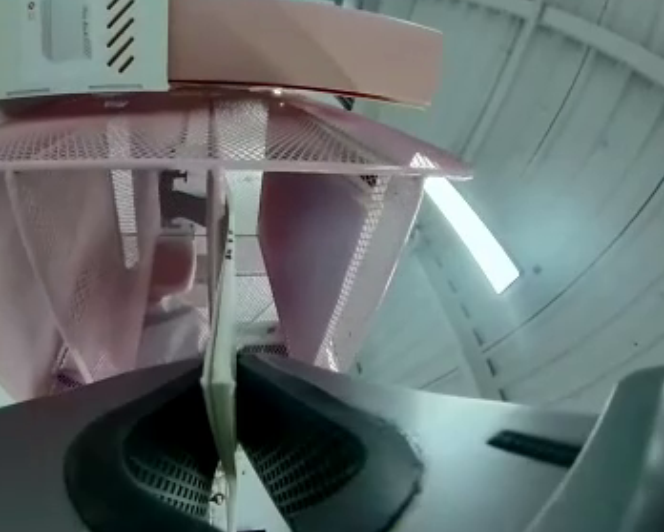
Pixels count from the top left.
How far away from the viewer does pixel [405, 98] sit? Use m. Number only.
0.205
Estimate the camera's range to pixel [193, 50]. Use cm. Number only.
12.8
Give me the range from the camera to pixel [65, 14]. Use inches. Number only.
2.9
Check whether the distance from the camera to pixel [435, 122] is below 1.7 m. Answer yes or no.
no
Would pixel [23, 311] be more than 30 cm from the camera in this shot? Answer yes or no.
no
